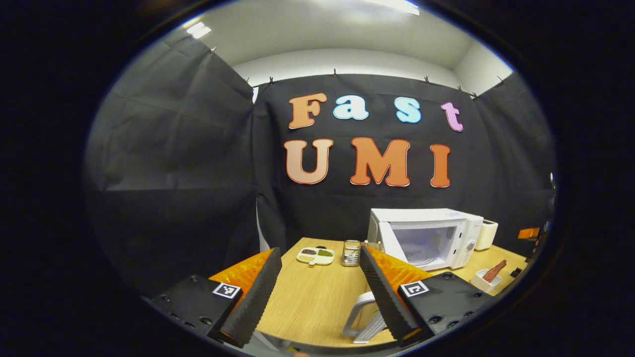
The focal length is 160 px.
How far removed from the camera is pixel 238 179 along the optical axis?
0.917m

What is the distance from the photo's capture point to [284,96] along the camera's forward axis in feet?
3.546

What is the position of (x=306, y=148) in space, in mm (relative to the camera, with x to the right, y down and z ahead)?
(-69, -237, 1015)

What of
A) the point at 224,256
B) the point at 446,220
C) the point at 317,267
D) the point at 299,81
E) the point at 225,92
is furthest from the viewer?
the point at 299,81

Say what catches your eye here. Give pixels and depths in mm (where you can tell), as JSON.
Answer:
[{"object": "divided white dish", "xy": [315, 256], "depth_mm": 636}, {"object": "pale curved door handle", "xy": [358, 317]}, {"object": "metal utensil holder", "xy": [351, 252], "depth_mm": 593}]

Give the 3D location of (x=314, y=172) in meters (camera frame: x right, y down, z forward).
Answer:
(-0.017, -0.062, 0.996)

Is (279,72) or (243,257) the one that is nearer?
(243,257)

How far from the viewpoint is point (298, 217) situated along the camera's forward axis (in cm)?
104.8

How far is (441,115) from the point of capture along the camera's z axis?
80.1 centimetres

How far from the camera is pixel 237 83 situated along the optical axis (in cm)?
89.8

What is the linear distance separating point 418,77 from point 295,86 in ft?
3.601

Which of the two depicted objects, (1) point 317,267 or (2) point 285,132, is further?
(2) point 285,132

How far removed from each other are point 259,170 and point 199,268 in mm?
849

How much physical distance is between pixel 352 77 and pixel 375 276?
1.358 metres

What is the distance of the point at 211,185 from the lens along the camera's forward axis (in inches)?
26.76

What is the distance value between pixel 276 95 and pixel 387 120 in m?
0.886

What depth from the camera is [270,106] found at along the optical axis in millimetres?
1108

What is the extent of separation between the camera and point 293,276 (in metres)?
0.467
